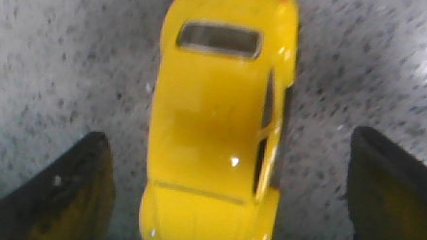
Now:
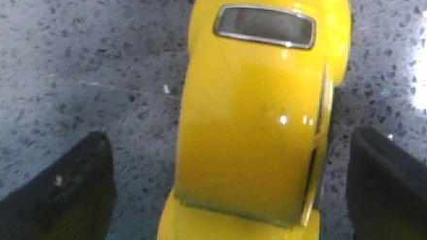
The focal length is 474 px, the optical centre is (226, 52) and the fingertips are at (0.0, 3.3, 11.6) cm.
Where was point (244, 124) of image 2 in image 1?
[202, 121]
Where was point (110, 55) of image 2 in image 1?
[99, 59]
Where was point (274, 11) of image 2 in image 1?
[227, 26]
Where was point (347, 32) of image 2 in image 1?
[292, 40]
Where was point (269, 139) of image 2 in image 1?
[223, 132]
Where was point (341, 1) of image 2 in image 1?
[287, 15]
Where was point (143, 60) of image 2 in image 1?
[127, 63]
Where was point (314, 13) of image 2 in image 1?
[261, 28]
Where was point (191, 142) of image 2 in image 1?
[160, 136]
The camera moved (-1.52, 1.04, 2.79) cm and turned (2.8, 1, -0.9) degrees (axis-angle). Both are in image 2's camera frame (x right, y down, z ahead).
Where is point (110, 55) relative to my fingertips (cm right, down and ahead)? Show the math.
In image 1: (99, 59)
Lens distortion: small
With the camera's turn undone = (99, 59) rotated by (-2.8, -1, 0.9) degrees = (90, 80)
Shift in y = 80 - 55 = 25 px
Pixels from centre = 80 - 52 = 28 px
Depth = (focal length * move down - pixels from centre * move ahead) / shift = (474 * 1.04 - 28 * 2.79) / 25 = (492.96 - 78.12) / 25 = 414.84 / 25 = 16.6 cm
Right of the camera = (x - centre x) * depth / focal length = (110 - 226) * 16.6 / 474 = -4.1 cm
Down from the camera = (y - centre y) * depth / focal length = (55 - 52) * 16.6 / 474 = 0.1 cm
From the fingertips = (right, down, depth) - fingertips = (-4.1, 0.1, 16.6) - (0.0, 3.3, 11.6) = (-4.1, -3.2, 5.0) cm
If I closed now, would that point be between the fingertips? no
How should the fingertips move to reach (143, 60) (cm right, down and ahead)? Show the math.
In image 1: (127, 63)
Lens distortion: small
With the camera's turn undone = (127, 63) rotated by (-2.8, -1, 0.9) degrees = (118, 85)
Shift in x = 118 - 143 = -25 px
Pixels from centre = 118 - 226 = -108 px
Depth = (focal length * move right - pixels from centre * move ahead) / shift = (474 * (-1.52) - (-108) * 2.79) / (-25) = (-720.48 - (-301.32)) / (-25) = -419.16 / (-25) = 16.8 cm
Right of the camera = (x - centre x) * depth / focal length = (143 - 226) * 16.8 / 474 = -2.9 cm
Down from the camera = (y - centre y) * depth / focal length = (60 - 52) * 16.8 / 474 = 0.3 cm
From the fingertips = (right, down, depth) - fingertips = (-2.9, 0.3, 16.8) - (0.0, 3.3, 11.6) = (-2.9, -3.0, 5.2) cm
If I closed now, would that point be between the fingertips? no
